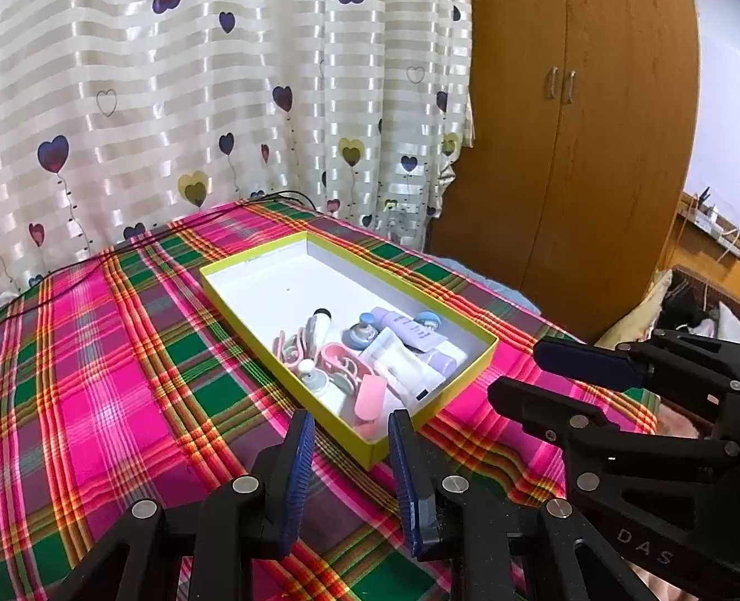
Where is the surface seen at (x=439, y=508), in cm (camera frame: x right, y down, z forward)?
(1.8, 5.0, 7.1)

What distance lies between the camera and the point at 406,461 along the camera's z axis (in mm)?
89

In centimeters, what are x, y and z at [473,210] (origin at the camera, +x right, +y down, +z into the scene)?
(35.2, -30.9, 110.8)

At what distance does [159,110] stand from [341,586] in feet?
2.361

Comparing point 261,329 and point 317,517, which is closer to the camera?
point 317,517

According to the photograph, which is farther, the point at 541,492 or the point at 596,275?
the point at 596,275

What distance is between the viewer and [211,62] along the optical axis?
0.485 meters

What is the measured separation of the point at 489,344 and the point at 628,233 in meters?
0.822

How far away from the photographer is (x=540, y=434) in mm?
115

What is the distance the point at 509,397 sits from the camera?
134 millimetres

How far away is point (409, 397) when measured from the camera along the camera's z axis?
0.251 meters

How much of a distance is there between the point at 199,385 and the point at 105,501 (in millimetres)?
130

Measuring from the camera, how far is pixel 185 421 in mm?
226

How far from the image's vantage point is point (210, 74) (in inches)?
19.53

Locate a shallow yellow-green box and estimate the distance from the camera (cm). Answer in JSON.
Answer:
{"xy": [474, 376], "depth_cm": 26.9}

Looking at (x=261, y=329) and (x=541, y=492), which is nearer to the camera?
(x=541, y=492)

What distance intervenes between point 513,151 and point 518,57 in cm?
31.1

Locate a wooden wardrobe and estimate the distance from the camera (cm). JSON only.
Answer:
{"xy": [579, 143], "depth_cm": 76.4}

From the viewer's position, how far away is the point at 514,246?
1.056 m
